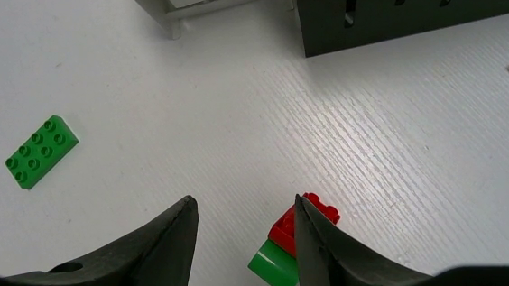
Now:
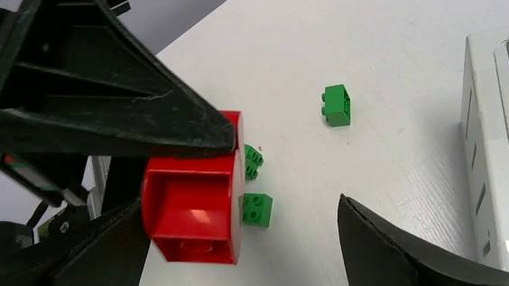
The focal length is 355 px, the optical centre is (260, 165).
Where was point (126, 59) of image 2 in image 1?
moved
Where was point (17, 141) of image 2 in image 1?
moved
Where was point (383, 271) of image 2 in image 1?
on the gripper
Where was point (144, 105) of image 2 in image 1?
moved
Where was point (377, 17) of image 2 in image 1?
out of view
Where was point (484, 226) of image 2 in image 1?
out of view
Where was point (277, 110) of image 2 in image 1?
out of view
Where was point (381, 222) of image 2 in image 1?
on the gripper
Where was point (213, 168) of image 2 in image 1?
moved
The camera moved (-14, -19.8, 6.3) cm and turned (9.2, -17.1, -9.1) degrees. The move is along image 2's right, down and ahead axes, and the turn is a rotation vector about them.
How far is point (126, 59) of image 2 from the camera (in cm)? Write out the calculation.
Same point in image 1: it moved, so can't triangulate
Depth ≈ 14.1 cm
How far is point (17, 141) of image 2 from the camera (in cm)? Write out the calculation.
Same point in image 1: it moved, so can't triangulate
Depth ≈ 12.2 cm
